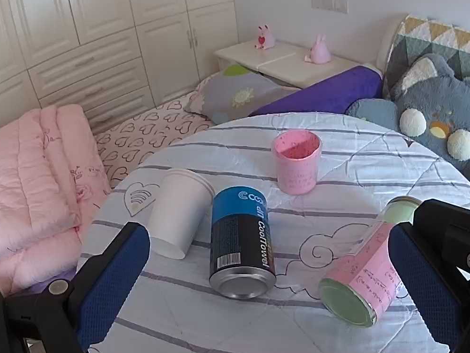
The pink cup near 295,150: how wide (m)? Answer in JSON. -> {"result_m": 0.054}
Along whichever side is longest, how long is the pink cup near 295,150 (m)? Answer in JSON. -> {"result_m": 0.089}
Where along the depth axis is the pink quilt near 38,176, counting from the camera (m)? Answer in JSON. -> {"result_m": 0.744}
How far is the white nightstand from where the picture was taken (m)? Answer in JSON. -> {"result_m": 1.525}
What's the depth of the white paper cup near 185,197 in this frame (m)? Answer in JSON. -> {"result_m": 0.321}
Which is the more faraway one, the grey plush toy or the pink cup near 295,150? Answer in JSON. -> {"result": "grey plush toy"}
